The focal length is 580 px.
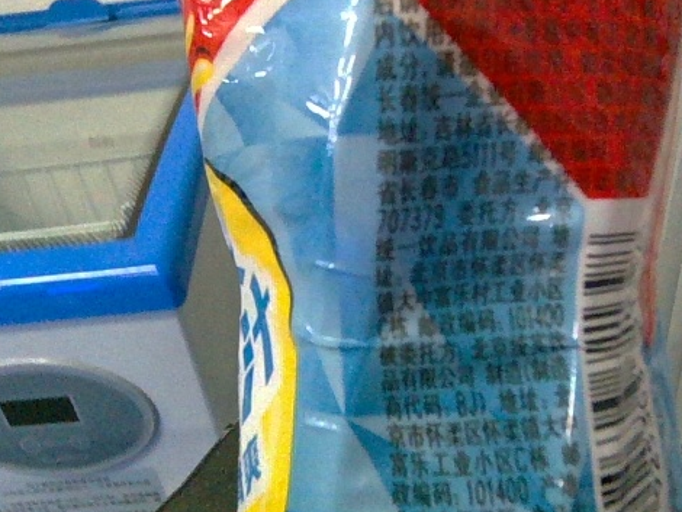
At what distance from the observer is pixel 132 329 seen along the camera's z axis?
0.961ft

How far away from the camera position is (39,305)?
0.288 meters

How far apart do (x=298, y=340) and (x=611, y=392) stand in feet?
0.111

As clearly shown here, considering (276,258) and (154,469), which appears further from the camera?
(154,469)

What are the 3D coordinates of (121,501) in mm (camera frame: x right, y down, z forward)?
(-130, 145, 356)

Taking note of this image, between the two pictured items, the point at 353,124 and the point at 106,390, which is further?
the point at 106,390

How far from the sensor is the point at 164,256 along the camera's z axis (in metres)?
0.284

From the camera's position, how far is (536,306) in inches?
2.35

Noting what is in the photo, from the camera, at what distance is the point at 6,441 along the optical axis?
1.092 feet

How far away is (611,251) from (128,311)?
263mm

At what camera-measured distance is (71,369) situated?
30.4cm

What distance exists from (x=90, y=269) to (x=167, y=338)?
0.050 meters

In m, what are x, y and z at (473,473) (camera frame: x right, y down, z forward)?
(0.014, 0.022, 0.059)

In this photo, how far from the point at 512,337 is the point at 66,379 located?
0.300 m

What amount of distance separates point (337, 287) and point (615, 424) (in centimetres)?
3.3

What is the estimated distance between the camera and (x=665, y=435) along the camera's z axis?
6.4 cm

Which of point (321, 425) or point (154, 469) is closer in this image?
point (321, 425)

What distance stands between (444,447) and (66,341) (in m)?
0.280

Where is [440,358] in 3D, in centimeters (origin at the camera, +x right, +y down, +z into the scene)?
(1.0, 1.1, 6.0)

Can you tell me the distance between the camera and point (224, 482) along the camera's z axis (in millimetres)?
70

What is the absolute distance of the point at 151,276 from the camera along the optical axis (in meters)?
0.278
